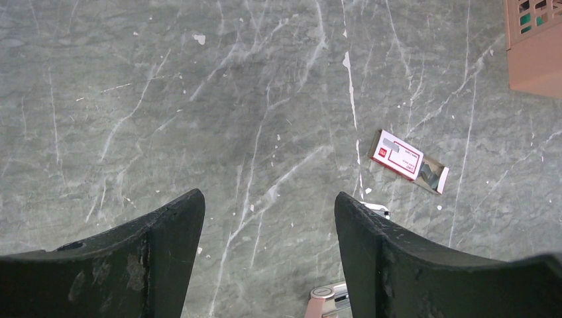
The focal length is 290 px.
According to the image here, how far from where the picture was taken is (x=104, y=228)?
263 millimetres

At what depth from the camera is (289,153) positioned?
12.78 inches

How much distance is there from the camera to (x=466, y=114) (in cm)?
41.2

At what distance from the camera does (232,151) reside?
30.5 cm

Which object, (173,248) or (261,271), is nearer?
(173,248)

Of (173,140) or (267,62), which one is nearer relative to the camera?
(173,140)

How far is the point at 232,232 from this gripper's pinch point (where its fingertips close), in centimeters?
16.4

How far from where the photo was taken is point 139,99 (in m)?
0.28

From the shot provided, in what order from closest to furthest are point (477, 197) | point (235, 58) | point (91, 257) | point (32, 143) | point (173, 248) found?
point (91, 257) → point (173, 248) → point (32, 143) → point (235, 58) → point (477, 197)

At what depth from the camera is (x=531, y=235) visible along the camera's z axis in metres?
0.43

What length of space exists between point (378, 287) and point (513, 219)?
0.47 metres

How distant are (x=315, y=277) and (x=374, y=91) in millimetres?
240

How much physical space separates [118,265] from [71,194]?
240mm

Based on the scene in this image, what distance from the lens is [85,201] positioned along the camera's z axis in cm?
26.0

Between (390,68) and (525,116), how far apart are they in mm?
260

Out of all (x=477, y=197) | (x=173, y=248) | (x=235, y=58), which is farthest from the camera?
(x=477, y=197)

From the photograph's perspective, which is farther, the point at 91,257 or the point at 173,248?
the point at 173,248

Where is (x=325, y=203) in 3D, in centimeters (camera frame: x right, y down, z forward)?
(5.2, 5.0, 33.1)

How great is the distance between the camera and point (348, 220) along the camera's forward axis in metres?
0.12

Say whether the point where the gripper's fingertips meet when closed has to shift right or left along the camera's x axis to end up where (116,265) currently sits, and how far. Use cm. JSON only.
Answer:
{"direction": "left", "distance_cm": 3.4}

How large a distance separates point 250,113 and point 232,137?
0.03 m

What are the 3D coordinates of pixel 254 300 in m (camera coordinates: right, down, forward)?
(-0.027, 0.145, 0.297)

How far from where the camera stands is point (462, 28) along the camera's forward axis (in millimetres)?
427

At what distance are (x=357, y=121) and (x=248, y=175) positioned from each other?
0.15 meters

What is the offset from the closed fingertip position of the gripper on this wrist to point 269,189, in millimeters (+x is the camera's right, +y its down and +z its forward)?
(-6, 14, 164)

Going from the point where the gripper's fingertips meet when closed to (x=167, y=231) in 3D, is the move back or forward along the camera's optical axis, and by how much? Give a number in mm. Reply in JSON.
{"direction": "back", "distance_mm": 50}

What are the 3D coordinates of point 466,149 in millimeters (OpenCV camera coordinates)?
(267, -16, 406)
